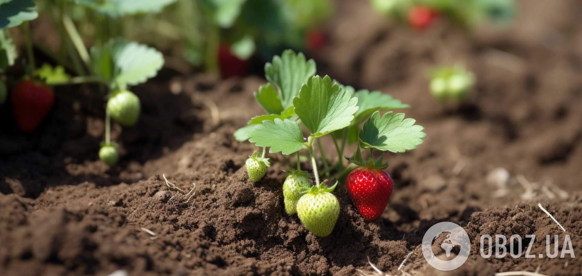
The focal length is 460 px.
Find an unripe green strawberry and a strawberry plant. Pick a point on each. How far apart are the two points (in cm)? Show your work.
Unripe green strawberry: at (319, 210), depth ~ 23.8 cm
Strawberry plant: at (322, 121), depth ~ 26.0 cm
Gap across the image ~ 4.7 cm
Depth gap = 26.0 - 23.8 = 2.2 cm
Total distance = sqrt(gap across the image**2 + depth gap**2) = sqrt(4.7**2 + 2.2**2) = 5.2 cm
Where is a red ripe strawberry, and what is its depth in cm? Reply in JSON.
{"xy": [369, 186], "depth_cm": 25.7}
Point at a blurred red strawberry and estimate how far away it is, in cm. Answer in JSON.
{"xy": [31, 104], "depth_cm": 30.7}
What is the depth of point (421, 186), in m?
0.357
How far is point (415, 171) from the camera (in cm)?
37.6
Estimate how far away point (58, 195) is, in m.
0.273
